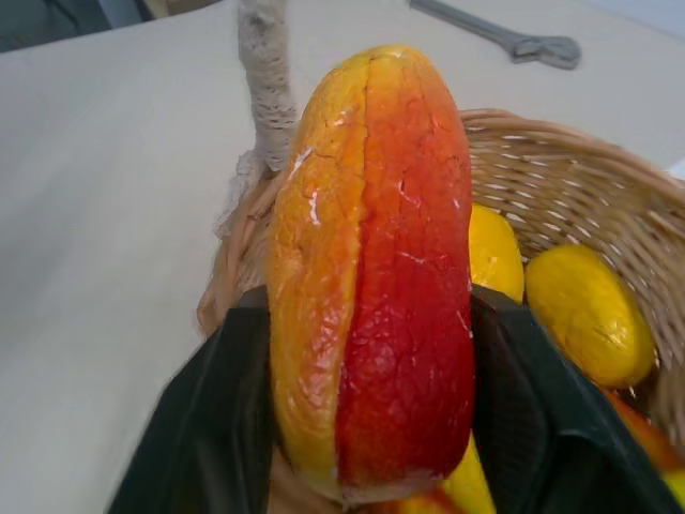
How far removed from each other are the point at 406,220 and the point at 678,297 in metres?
0.180

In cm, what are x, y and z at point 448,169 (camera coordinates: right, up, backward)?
(2.2, 1.7, -8.1)

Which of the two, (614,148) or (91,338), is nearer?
(614,148)

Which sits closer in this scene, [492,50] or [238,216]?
[238,216]

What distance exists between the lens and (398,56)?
0.094 metres

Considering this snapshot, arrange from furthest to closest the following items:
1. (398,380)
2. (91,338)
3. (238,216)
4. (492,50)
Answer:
(492,50) → (91,338) → (238,216) → (398,380)

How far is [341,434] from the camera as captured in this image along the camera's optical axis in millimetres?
62

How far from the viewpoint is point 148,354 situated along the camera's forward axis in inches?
9.77

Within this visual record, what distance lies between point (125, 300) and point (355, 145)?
0.245 meters

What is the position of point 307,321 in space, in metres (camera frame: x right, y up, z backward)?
(-0.004, -0.010, -0.066)

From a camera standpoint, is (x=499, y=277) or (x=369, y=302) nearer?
(x=369, y=302)

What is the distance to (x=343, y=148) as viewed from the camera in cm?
7.8

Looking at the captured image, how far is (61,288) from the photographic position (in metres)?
0.284

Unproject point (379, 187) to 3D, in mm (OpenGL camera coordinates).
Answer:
(7, 12, -73)

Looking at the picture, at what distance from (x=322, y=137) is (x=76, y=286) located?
0.879 feet

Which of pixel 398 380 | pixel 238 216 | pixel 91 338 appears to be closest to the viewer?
pixel 398 380

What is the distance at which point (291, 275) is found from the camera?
71 mm

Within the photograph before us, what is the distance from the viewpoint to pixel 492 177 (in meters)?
0.223

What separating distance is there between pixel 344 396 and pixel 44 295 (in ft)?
0.968

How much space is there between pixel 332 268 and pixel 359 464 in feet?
0.099

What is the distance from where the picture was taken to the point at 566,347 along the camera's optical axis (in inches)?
7.59

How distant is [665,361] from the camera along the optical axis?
18.2 cm

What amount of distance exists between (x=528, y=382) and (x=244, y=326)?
4.4 cm
